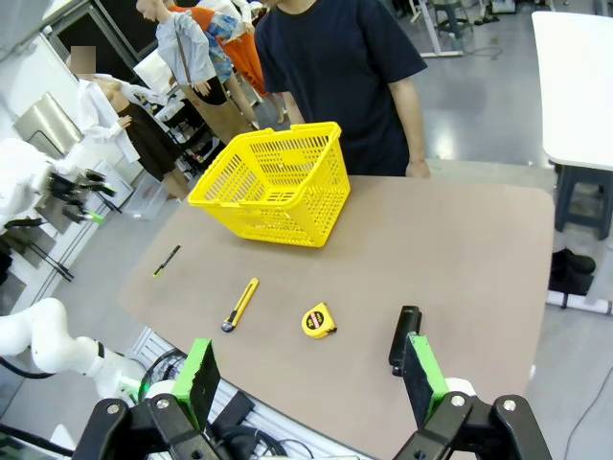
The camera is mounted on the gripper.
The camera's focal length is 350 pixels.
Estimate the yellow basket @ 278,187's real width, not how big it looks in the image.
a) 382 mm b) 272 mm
a) 382 mm
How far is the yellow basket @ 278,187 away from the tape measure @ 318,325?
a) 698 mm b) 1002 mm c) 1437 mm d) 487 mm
d) 487 mm
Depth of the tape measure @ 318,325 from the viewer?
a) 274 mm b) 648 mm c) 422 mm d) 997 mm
b) 648 mm
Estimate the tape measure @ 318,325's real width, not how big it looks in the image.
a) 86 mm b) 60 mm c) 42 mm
b) 60 mm
